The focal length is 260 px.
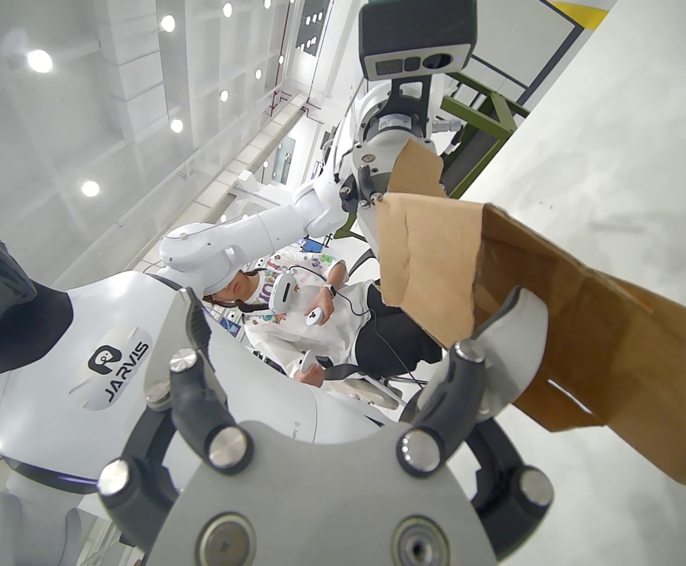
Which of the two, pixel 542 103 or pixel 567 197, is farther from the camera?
pixel 542 103

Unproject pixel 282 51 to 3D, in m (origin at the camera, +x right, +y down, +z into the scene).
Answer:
(-1.199, -4.926, 5.591)

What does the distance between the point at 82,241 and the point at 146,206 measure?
44.04 inches

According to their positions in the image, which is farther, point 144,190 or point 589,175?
point 144,190

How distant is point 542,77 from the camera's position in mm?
1021

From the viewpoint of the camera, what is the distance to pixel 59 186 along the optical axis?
3317 mm

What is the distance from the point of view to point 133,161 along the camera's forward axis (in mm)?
4086

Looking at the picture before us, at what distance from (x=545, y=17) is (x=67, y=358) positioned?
5.553 ft

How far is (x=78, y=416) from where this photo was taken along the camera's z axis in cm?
25.6

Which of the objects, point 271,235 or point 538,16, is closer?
point 271,235

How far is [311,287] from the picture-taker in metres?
0.957

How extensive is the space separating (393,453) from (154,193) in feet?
18.690

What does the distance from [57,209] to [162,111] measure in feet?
7.261

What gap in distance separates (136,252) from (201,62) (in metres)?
3.546

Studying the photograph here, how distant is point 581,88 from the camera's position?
1.007 feet

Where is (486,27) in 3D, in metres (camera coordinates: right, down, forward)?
(0.642, -1.017, 0.985)

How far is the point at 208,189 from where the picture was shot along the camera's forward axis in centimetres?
544.7

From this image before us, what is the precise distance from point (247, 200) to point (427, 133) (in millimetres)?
5955

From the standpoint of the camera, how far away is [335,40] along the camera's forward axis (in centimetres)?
486.8

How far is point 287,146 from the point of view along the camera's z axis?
236.87 inches

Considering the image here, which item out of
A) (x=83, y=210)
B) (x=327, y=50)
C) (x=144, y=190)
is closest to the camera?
(x=83, y=210)

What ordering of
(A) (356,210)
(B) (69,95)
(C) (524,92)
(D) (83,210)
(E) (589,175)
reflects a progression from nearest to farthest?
1. (A) (356,210)
2. (E) (589,175)
3. (C) (524,92)
4. (B) (69,95)
5. (D) (83,210)

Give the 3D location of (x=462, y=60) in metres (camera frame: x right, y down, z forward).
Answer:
(0.077, -0.125, 0.146)
